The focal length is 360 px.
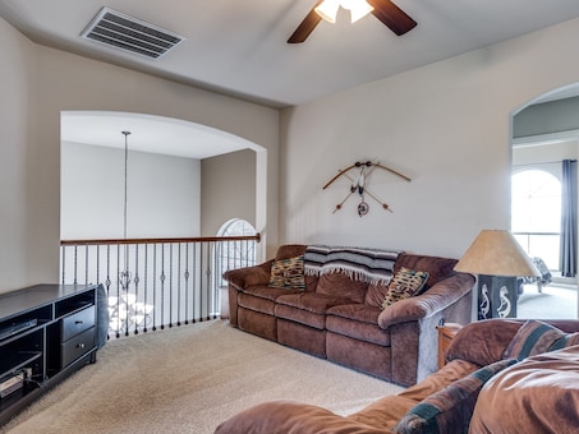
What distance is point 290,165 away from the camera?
16.2ft

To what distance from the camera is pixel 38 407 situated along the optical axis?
2.13 metres

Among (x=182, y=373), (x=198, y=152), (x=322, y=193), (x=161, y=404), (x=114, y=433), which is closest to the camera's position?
(x=114, y=433)

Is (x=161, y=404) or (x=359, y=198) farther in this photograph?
(x=359, y=198)

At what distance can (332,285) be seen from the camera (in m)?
3.72

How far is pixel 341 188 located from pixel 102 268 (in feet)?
16.7

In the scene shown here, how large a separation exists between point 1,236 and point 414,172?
12.0 feet

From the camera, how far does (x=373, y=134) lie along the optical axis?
406 centimetres

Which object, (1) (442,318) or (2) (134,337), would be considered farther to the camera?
(2) (134,337)

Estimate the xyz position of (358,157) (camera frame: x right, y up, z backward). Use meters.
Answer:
(0.76, 0.67, -4.19)

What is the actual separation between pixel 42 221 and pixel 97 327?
103cm

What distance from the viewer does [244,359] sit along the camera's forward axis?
3113 mm

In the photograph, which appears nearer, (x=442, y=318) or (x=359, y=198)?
(x=442, y=318)

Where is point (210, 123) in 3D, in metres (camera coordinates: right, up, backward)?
(-0.95, 1.10, -4.20)

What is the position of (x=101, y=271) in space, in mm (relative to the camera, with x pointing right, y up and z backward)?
(-3737, -1079, -6810)

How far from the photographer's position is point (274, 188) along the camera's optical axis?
16.4ft

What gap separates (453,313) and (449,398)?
87.8 inches

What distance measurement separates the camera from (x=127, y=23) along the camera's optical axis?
2.66m

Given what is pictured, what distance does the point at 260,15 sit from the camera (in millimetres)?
2621

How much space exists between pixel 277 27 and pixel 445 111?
1766mm

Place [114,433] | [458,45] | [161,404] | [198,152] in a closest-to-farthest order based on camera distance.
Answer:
[114,433], [161,404], [458,45], [198,152]

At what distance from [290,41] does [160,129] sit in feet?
11.5

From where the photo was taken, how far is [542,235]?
7.76 m
